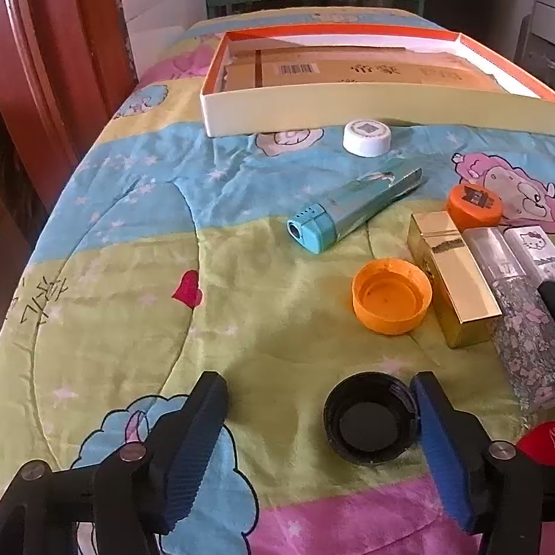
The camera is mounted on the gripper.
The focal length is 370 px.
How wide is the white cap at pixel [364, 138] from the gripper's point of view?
2.9 centimeters
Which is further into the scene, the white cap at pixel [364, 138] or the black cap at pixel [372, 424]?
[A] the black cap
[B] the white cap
[B]
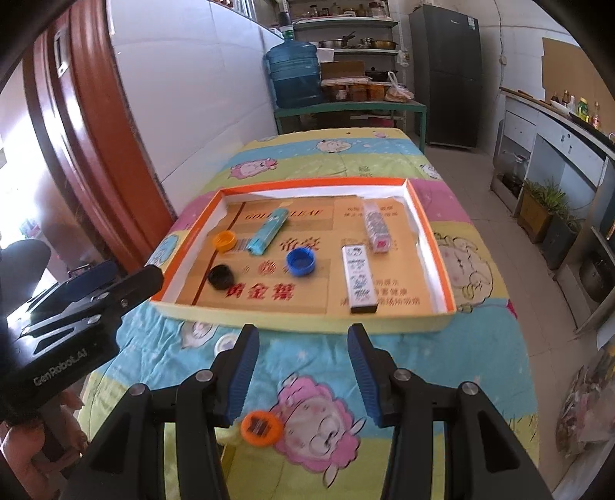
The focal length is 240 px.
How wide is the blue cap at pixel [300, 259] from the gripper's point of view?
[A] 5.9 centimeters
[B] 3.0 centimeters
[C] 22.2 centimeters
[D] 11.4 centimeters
[B]
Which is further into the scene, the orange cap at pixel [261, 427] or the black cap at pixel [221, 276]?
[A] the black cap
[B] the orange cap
[A]
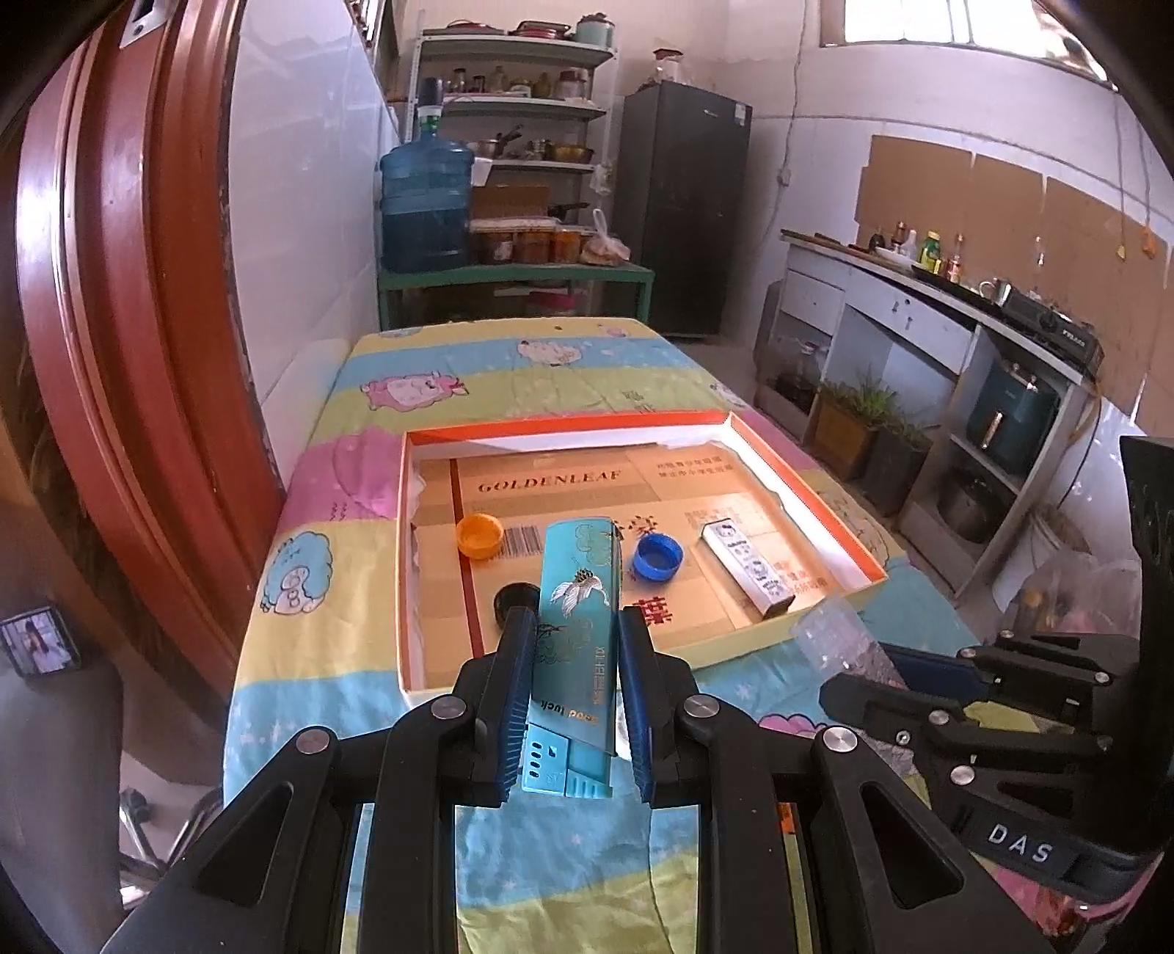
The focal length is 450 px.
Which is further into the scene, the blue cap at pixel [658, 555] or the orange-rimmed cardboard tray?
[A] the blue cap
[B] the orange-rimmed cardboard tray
[B]
